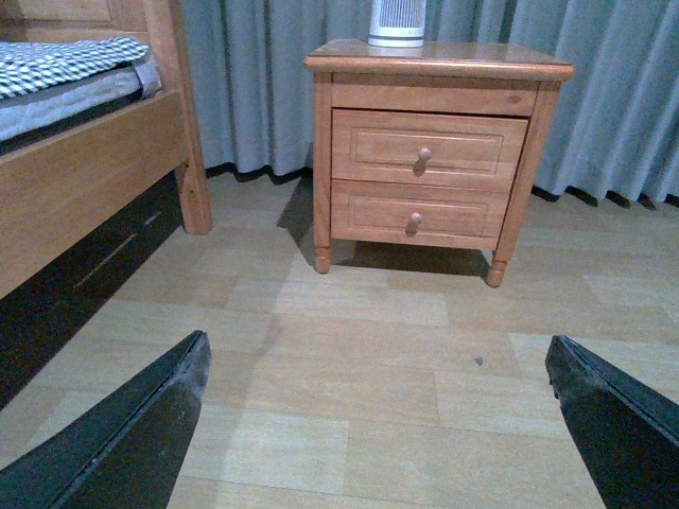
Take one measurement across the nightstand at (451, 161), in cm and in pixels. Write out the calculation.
Physical size ≈ 43.0 cm
Edges: (314, 150), (535, 168)
Apparent size = sqrt((535 - 314)^2 + (168 - 150)^2) = 222 px
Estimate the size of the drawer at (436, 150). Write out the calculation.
Physical size ≈ 35.9 cm
Edges: (333, 144), (519, 156)
Apparent size = sqrt((519 - 333)^2 + (156 - 144)^2) = 186 px
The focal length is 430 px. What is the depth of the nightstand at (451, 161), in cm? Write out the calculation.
Distance from the camera = focal length * physical size / apparent size = 430 * 43.0 / 222 = 83.3 cm
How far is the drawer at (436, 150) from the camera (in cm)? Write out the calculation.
Distance from the camera = focal length * physical size / apparent size = 430 * 35.9 / 186 = 83.0 cm
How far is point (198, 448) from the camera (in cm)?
62.3
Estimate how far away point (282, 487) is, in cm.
57.6
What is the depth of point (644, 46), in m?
1.096
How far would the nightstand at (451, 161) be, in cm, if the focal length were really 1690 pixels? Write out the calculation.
Distance from the camera = focal length * physical size / apparent size = 1690 * 43.0 / 222 = 327.3 cm
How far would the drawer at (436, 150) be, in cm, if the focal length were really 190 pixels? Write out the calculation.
Distance from the camera = focal length * physical size / apparent size = 190 * 35.9 / 186 = 36.7 cm
